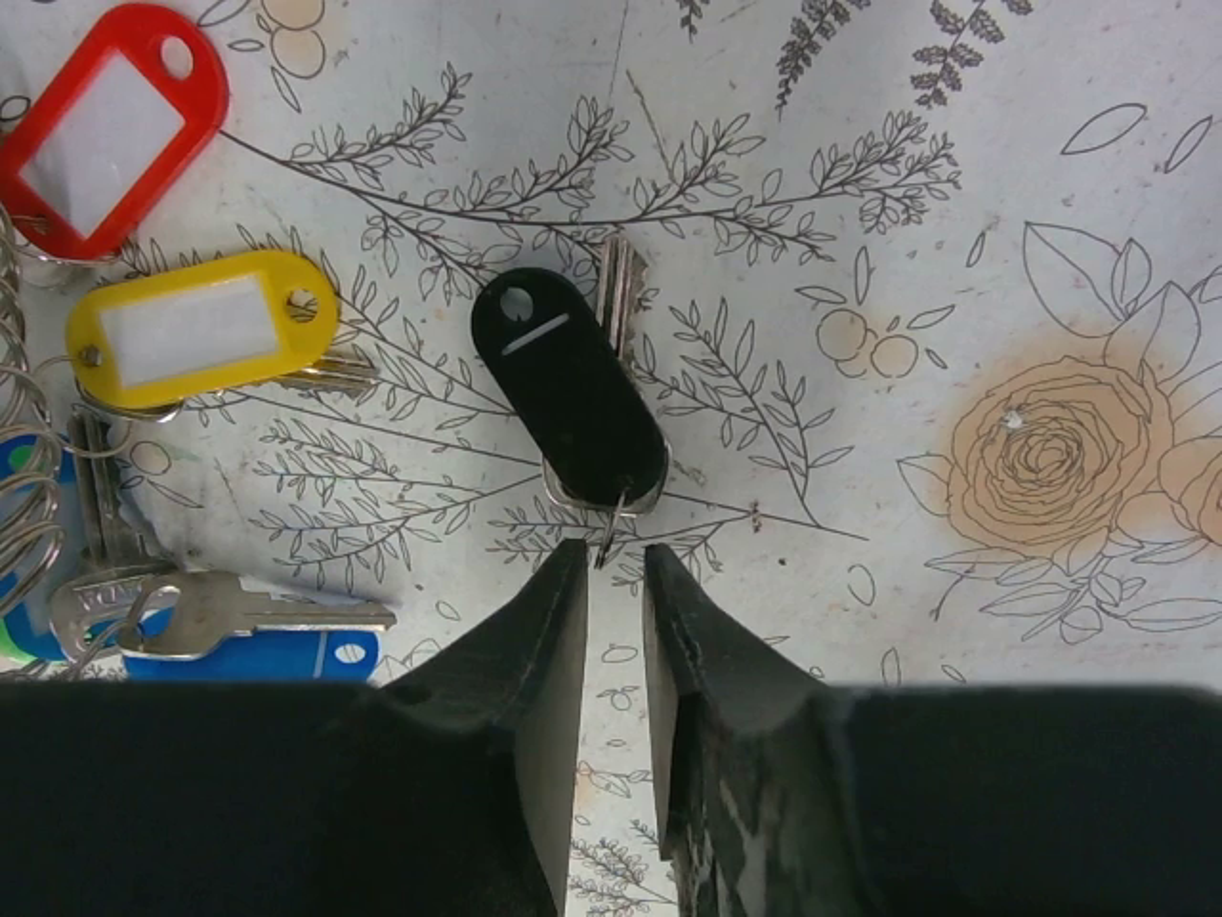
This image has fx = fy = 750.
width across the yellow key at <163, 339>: 21 mm
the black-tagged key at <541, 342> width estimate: 21 mm
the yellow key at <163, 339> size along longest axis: 49 mm
